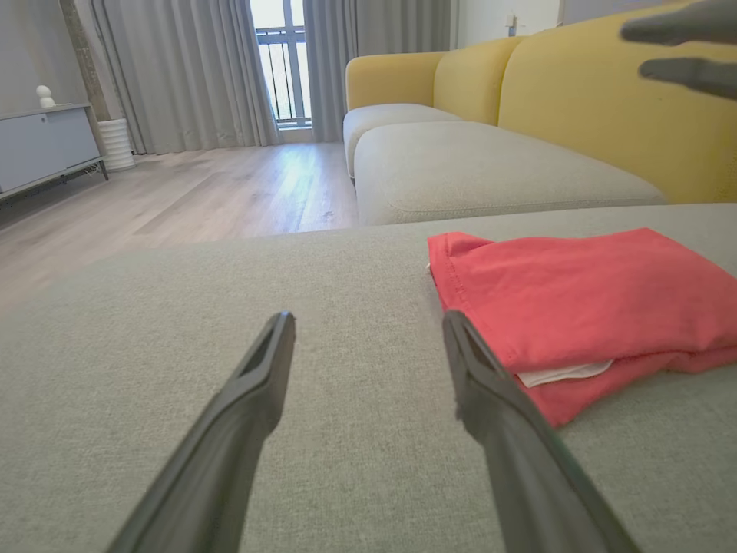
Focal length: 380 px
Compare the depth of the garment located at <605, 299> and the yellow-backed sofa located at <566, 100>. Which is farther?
Measured from the camera, the farther of the garment located at <605, 299> and the yellow-backed sofa located at <566, 100> is the yellow-backed sofa.

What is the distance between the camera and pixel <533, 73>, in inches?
In camera coordinates, pixel <533, 73> has a depth of 51.2in.

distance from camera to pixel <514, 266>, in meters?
In camera coordinates, pixel <514, 266> has a depth of 0.266m.

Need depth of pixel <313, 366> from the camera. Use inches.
Pixel <313, 366> has a depth from the camera of 9.5in.

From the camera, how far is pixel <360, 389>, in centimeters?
Pixel <360, 389> lies at roughly 22.2cm from the camera.

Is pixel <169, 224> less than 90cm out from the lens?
nope

